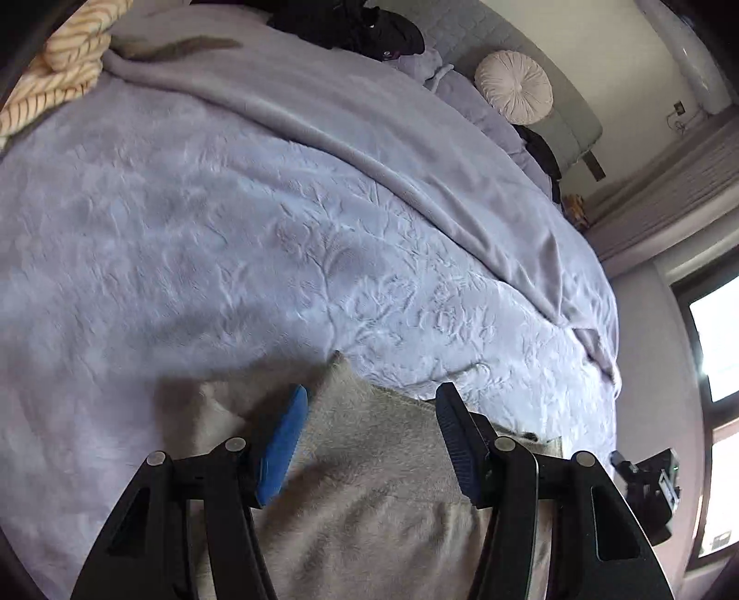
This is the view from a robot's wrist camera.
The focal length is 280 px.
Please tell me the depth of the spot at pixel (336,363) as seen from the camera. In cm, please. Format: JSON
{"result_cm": 18.8}
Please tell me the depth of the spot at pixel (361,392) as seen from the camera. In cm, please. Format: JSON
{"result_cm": 19.0}
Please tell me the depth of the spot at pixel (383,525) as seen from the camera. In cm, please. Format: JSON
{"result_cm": 16.4}
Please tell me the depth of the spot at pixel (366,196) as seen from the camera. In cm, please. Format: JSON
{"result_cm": 29.5}
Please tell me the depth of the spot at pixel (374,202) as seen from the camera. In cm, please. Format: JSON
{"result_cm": 29.9}
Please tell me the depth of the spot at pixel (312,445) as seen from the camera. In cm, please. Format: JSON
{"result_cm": 16.4}
